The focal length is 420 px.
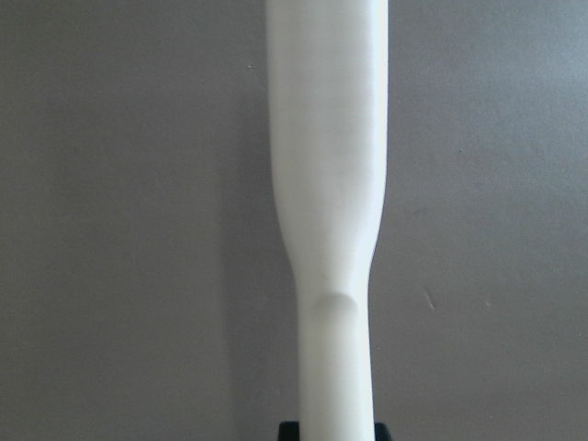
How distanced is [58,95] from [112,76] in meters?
0.036

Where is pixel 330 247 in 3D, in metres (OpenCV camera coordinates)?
(0.010, 0.008, 0.120)

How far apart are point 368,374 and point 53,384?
0.843 feet

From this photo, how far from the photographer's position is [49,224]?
0.278 meters

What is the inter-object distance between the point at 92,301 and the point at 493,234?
0.290 meters

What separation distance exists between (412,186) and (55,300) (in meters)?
0.257

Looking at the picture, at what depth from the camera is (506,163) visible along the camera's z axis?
0.313 m

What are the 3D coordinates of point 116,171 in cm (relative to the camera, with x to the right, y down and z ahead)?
(-11.8, -3.2, 28.0)

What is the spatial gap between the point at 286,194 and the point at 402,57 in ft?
0.707

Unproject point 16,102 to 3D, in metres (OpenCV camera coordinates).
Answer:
(-0.177, -0.074, 0.269)

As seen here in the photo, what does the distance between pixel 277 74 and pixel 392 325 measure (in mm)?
234

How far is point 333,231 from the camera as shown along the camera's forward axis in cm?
12.1

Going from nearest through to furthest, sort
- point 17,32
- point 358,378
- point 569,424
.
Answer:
point 358,378
point 17,32
point 569,424

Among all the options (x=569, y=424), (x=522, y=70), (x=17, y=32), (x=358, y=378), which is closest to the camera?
(x=358, y=378)

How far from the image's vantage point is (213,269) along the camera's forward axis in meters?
0.294

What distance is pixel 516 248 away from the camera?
32.0cm

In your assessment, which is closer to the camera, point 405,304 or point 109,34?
point 109,34

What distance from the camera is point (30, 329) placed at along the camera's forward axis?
0.282 meters

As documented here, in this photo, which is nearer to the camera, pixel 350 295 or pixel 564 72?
pixel 350 295

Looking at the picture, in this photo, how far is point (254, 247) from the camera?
29.6 cm

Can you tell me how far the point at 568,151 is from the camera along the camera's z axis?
318mm

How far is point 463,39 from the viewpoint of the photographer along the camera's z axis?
0.987 ft

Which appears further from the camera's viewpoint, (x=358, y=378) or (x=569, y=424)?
(x=569, y=424)
